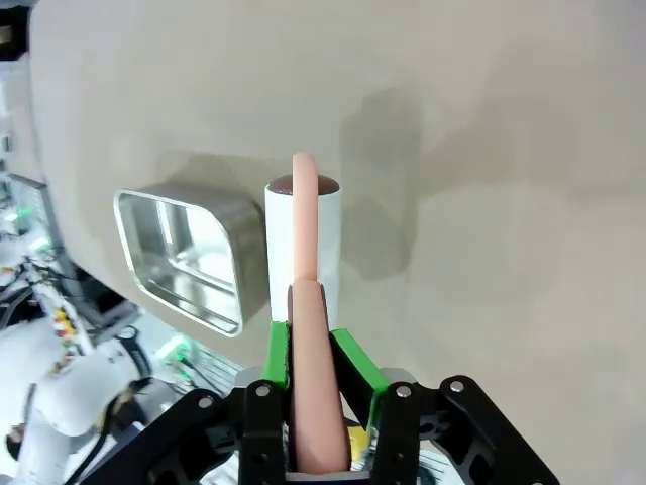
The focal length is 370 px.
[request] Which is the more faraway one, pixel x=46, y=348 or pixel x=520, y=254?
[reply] pixel x=46, y=348
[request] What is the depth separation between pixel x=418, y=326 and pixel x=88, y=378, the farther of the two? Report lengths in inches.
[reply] 13.5
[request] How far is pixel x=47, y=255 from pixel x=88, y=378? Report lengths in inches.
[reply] 49.4
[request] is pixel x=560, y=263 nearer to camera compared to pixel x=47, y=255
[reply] Yes.
